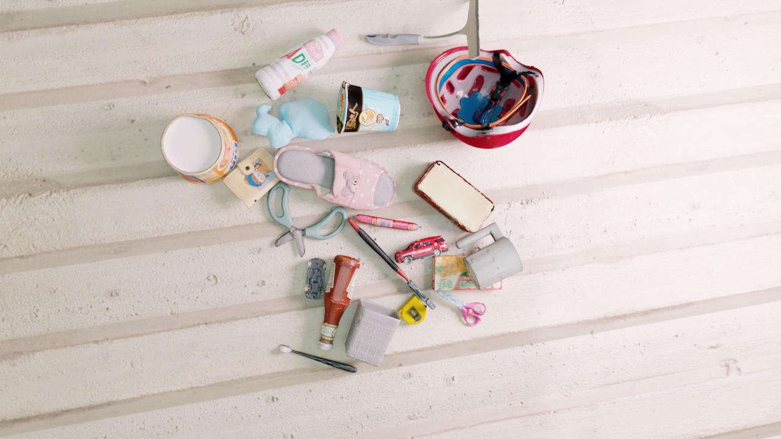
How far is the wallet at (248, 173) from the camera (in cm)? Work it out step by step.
Opposite edges: (233, 193), (272, 156)
True size ≈ 11.3 cm
Size in the image = √((272 - 233)² + (193 - 156)²) = 54 px
Focal length ≈ 560 px
Depth = focal length × true size / size in the image = 560 × 11.3 / 54 = 117.2 cm
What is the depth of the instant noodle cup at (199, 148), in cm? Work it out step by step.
Opposite edges: (160, 148), (238, 148)
True size ≈ 15.7 cm
Size in the image = 238 - 160 = 78 px
Depth = focal length × true size / size in the image = 560 × 15.7 / 78 = 112.7 cm
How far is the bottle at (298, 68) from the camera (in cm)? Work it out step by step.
Opposite edges: (262, 89), (340, 36)
True size ≈ 19.8 cm
Size in the image = √((340 - 262)² + (89 - 36)²) = 94 px
Depth = focal length × true size / size in the image = 560 × 19.8 / 94 = 118.0 cm
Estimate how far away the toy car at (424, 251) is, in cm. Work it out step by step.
Opposite edges: (394, 256), (446, 243)
True size ≈ 11.8 cm
Size in the image = √((446 - 394)² + (256 - 243)²) = 54 px
Depth = focal length × true size / size in the image = 560 × 11.8 / 54 = 122.4 cm
